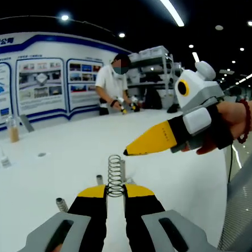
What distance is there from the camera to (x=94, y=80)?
2514 millimetres

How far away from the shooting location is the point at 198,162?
12.71 inches

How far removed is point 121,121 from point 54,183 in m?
0.817

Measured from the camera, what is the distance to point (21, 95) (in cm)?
135.3

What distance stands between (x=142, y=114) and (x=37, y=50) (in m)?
2.161

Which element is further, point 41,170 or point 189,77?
point 41,170

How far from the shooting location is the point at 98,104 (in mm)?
2715

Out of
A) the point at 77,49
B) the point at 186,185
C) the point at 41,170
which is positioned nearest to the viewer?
the point at 186,185

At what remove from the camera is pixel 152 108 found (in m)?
2.474

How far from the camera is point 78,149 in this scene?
455 millimetres

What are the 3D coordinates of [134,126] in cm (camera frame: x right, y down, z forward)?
(6.0, 0.2, 82.5)

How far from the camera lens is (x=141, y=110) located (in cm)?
179.1

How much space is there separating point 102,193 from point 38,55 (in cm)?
243.8

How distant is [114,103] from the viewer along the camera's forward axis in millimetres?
1304

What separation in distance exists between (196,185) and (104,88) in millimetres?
1471

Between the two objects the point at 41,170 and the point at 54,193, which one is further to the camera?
the point at 41,170

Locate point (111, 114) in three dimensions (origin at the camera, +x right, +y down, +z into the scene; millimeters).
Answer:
(-193, -158, 1542)

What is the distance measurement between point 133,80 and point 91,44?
1.351 meters

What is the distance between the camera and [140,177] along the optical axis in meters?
0.284

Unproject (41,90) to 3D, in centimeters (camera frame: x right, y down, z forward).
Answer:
(-146.6, -64.6, 163.0)

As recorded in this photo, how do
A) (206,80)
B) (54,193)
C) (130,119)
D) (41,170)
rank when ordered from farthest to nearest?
(130,119) > (41,170) > (54,193) > (206,80)

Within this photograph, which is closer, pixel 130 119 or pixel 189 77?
pixel 189 77

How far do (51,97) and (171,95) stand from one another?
2.366 metres
